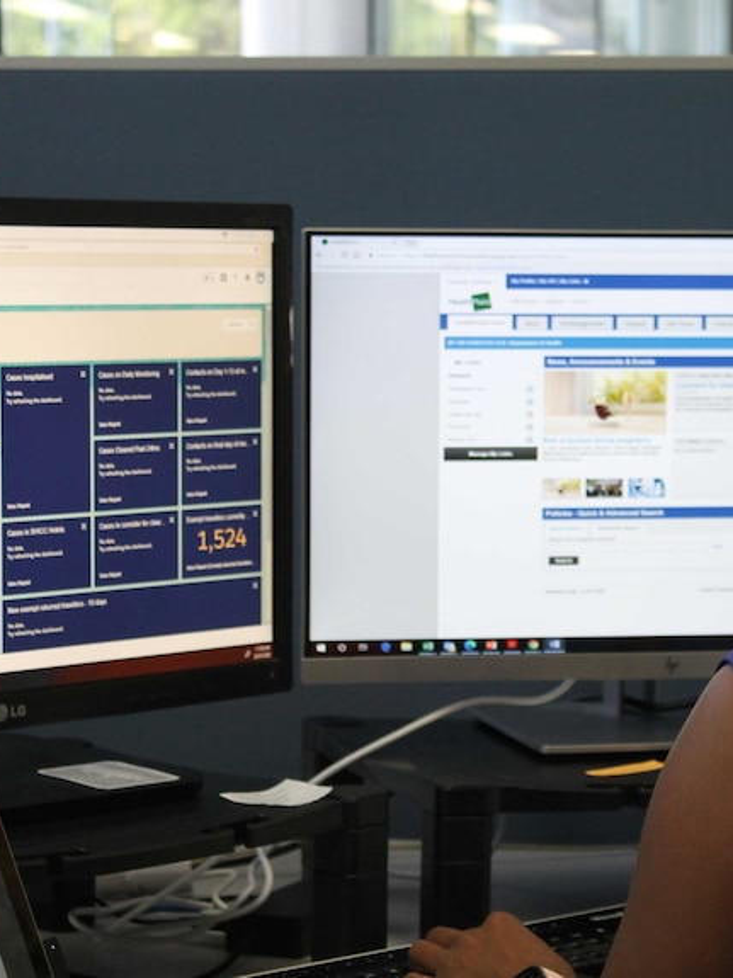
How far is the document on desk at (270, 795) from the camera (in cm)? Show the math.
Endpoints: (221, 797), (332, 788)
Real size ≈ 7.3 cm
Apparent size = sqrt((332 - 221)^2 + (797 - 788)^2) = 111 px
Focal length ≈ 3310 px
Depth = focal length * real size / apparent size = 3310 * 7.3 / 111 = 217.7 cm
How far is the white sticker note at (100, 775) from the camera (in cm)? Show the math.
Endpoints: (39, 775), (179, 776)
Real size ≈ 9.2 cm
Apparent size = sqrt((179 - 39)^2 + (776 - 775)^2) = 140 px
Depth = focal length * real size / apparent size = 3310 * 9.2 / 140 = 217.5 cm
